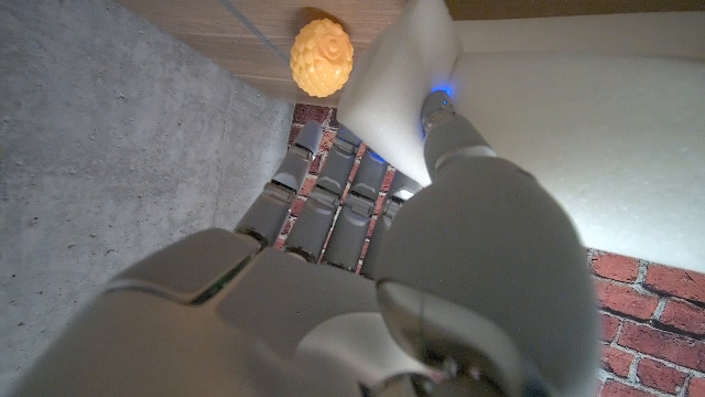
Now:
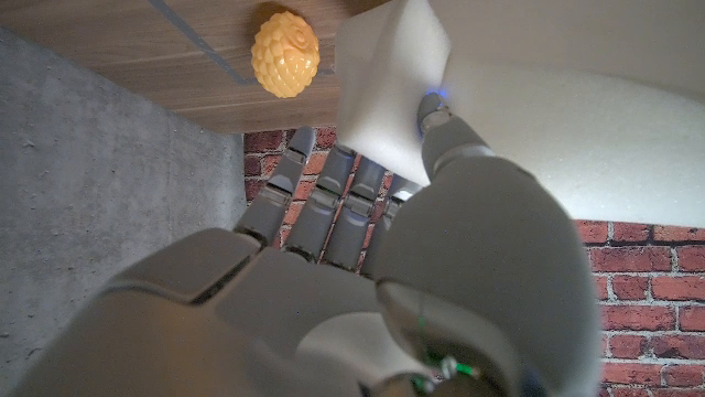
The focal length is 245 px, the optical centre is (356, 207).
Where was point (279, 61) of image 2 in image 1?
[309, 68]
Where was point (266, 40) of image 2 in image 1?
[300, 46]
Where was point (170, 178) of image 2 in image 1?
[224, 134]
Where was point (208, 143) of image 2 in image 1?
[263, 106]
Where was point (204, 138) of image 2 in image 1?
[260, 101]
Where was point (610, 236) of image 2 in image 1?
[657, 317]
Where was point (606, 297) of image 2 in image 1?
[626, 377]
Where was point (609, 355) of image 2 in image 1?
out of view
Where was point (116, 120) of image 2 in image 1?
[187, 80]
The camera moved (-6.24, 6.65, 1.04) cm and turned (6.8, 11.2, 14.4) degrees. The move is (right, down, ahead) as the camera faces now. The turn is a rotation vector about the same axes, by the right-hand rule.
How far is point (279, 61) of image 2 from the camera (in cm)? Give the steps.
In image 1: (309, 68)
Lens distortion: small, but non-square pixels can throw off triangulation
Estimated depth ≈ 30.7 cm
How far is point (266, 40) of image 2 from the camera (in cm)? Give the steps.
In image 1: (300, 46)
Lens distortion: small, but non-square pixels can throw off triangulation
Estimated depth ≈ 30.2 cm
